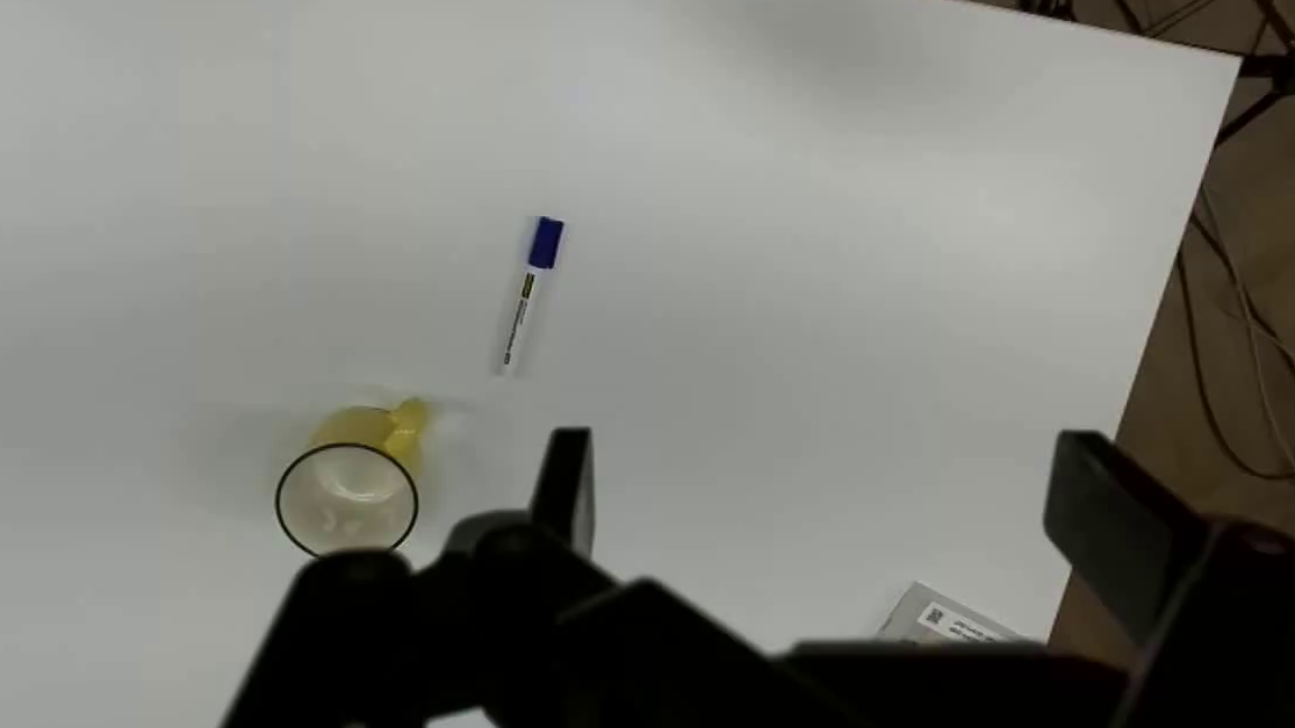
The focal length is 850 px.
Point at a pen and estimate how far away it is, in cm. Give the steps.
Location: (551, 229)
Edges: (510, 374), (552, 220)
Size in the image = sqrt((552 - 510)^2 + (374 - 220)^2) = 160 px
True size: about 12.8 cm
Distance from the camera = focal length * true size / size in the image = 850 * 12.8 / 160 = 68.0 cm
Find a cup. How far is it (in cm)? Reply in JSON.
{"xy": [344, 492], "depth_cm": 67.9}
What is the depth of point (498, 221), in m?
0.647
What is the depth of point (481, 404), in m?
0.689
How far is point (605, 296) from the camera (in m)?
0.680
